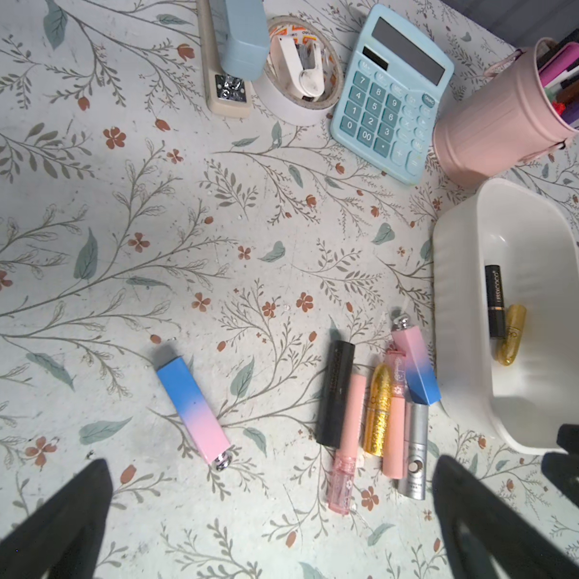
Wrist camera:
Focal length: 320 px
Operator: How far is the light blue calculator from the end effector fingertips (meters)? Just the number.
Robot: 0.396
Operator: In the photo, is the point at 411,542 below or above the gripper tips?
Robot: below
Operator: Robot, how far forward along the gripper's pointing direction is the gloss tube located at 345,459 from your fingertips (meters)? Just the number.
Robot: 0.114
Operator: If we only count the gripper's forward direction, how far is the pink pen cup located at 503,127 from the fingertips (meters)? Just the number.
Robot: 0.302
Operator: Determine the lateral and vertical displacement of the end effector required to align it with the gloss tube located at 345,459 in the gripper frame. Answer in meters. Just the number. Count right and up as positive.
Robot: (0.062, -0.146)
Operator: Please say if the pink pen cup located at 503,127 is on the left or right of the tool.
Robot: right
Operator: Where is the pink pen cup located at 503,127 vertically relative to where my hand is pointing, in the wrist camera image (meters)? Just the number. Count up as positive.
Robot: 0.077
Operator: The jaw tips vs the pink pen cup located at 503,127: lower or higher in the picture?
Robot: lower
